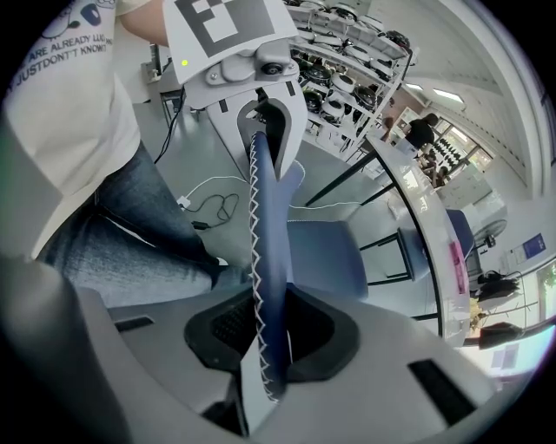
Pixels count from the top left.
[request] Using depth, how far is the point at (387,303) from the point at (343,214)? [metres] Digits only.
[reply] 0.97
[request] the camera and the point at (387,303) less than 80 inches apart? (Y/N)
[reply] Y.
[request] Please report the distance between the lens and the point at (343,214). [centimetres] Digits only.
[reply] 120
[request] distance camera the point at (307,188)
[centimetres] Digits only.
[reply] 124
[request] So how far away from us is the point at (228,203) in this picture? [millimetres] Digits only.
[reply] 977
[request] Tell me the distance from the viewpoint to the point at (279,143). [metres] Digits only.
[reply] 0.14
